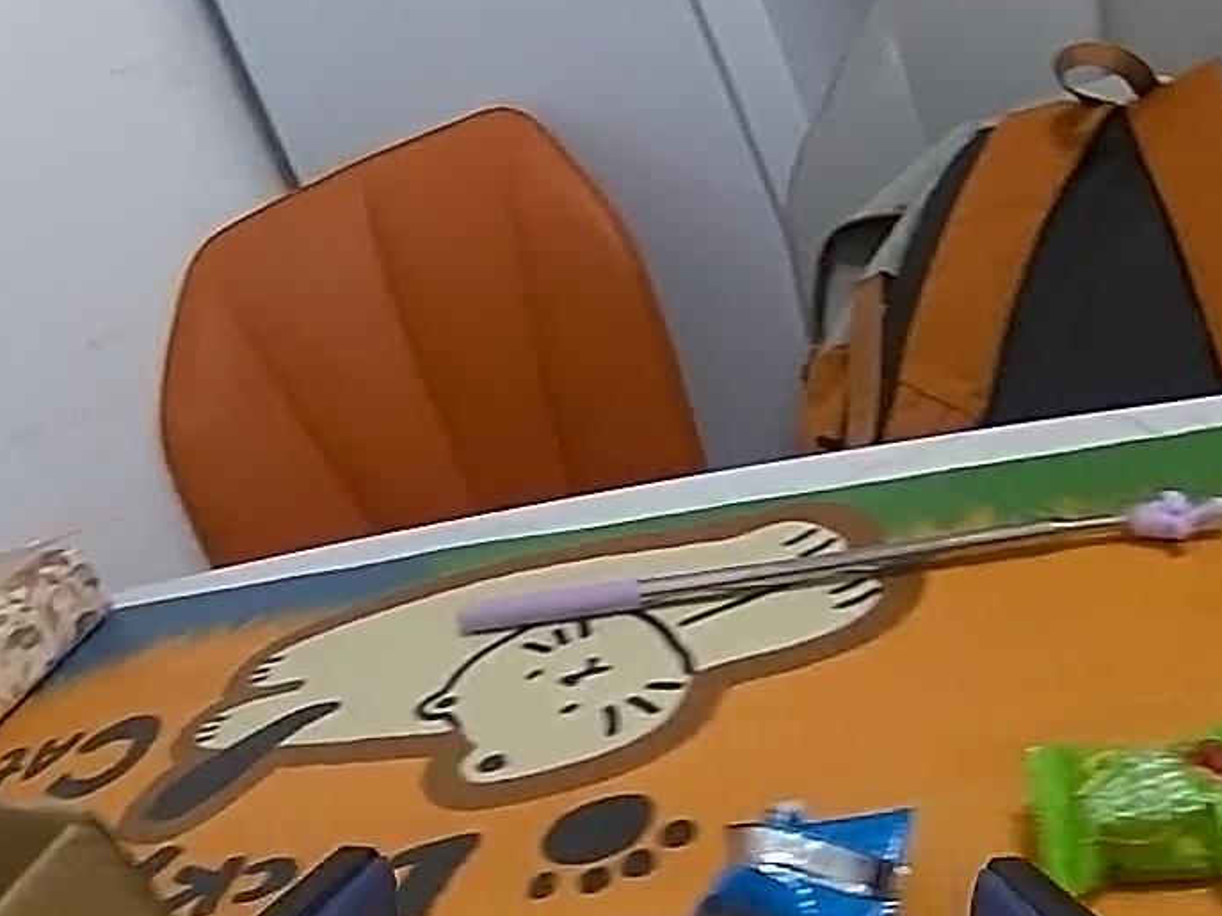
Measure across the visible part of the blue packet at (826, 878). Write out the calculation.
Actual size ~ 4.5 cm
Edge pixels: (729, 843), (898, 904)
Apparent size = sqrt((898 - 729)**2 + (904 - 843)**2) = 180 px
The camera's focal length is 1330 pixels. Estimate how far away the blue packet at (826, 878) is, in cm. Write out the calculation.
Depth = focal length * actual size / apparent size = 1330 * 4.5 / 180 = 33.2 cm
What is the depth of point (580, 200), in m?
1.106
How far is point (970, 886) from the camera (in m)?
0.324
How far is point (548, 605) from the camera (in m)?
0.545
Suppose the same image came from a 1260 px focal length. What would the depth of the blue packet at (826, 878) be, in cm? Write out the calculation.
Depth = focal length * actual size / apparent size = 1260 * 4.5 / 180 = 31.5 cm
